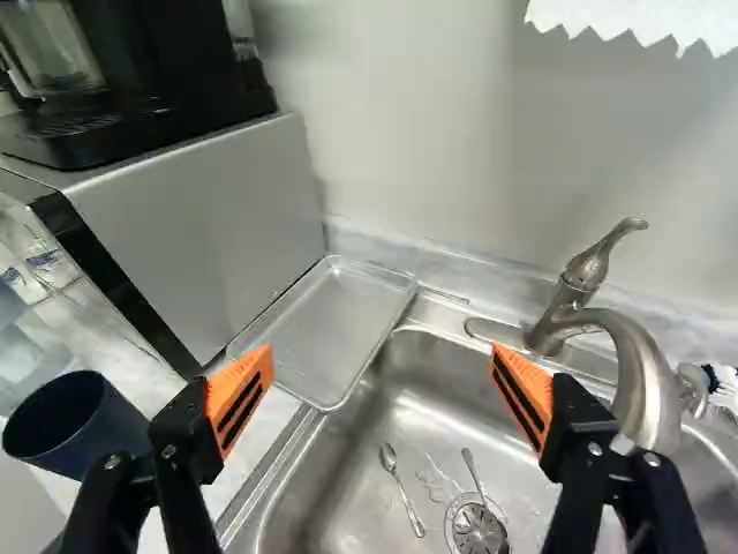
Pick the nearer of the cup at x=72, y=418 and the empty metal tray at x=334, y=322. Reply in plain English. Looks like the cup.
Please report the distance between the lens and the microwave at x=213, y=218. In inches, please. Roughly is fine. Reply in plain English. Its depth is about 15in.
How much distance separates the camera from the spot at x=205, y=476, in inches? Roughly is fine. Reply in plain English. Depth: 4in.
Depth estimate for the spot at x=428, y=494, please. In inches, please. Roughly is fine. Reply in plain English. 20in or so.
Depth estimate for the spot at x=691, y=373, please. In inches, please. Roughly is fine. Reply in plain English. 15in.
The microwave at x=213, y=218 is how far from the empty metal tray at x=334, y=322, in inches? Roughly is fine. Reply in plain English. About 11in.
Given the spot at x=221, y=269 and the spot at x=129, y=218, return the one farther from the camera. Reply in plain English. It would be the spot at x=221, y=269.
What distance separates the spot at x=678, y=140 from the camera, in inches? Roughly is fine. Reply in plain English. I'd estimate 13in.
